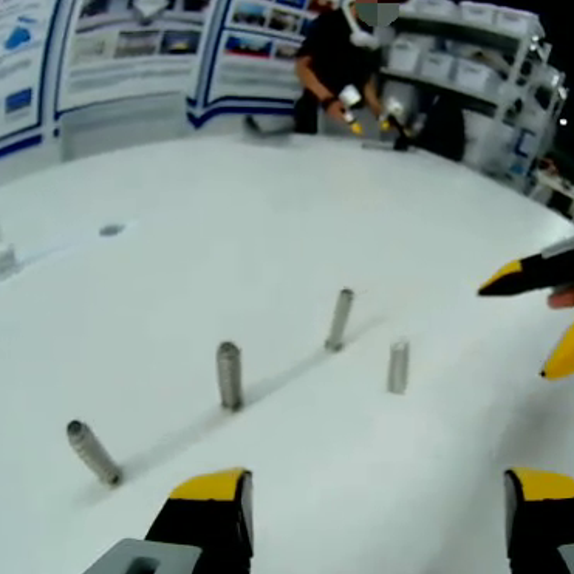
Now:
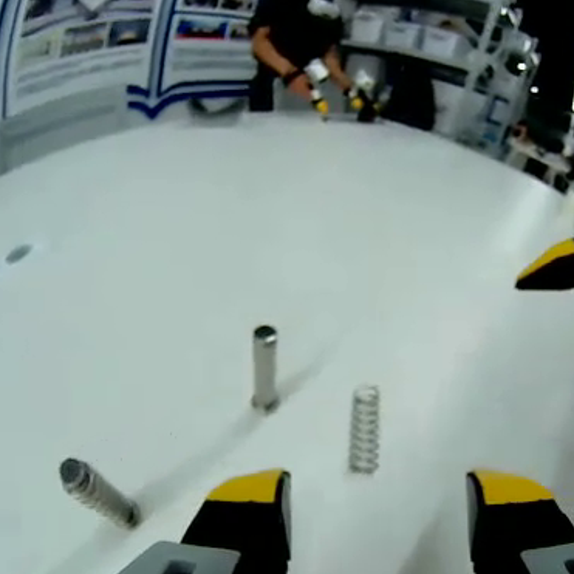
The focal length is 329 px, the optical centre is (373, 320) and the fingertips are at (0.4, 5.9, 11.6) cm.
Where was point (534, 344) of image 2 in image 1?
[530, 339]
